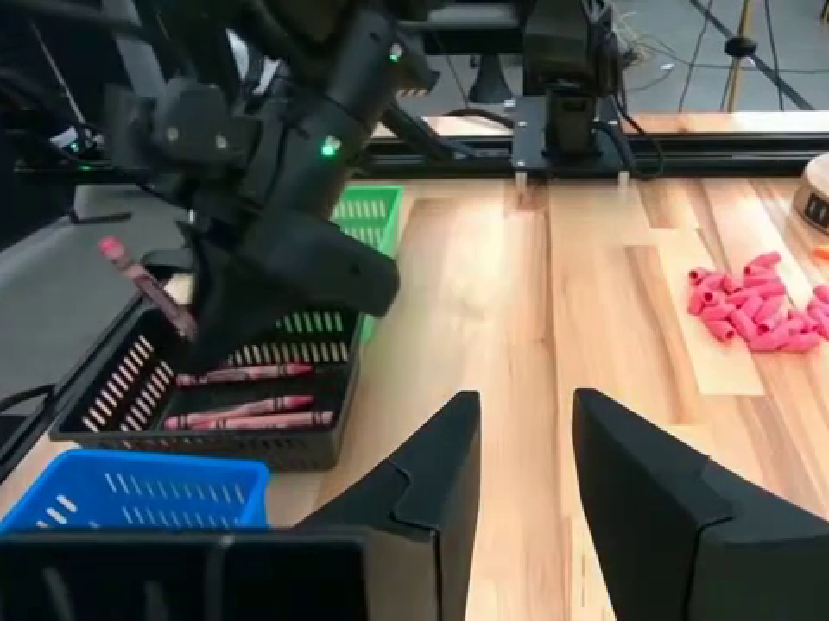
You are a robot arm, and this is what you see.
Query: Would the horizontal pixel coordinate of the centre be smaller than that of the black tray seen at [113, 411]?
(A) no
(B) yes
Result: A
Query: If I put my fingers on the left side of the magenta crayon seen at [244, 373], from the camera's view, are they between the magenta crayon seen at [244, 373] and the pink crayon seen at [719, 328]?
(A) no
(B) yes
Result: A
Query: To grab the magenta crayon seen at [244, 373] from the side while staying clear of the pink crayon seen at [719, 328], approach from its left or right side, camera's view?
(A) right
(B) left
Result: B
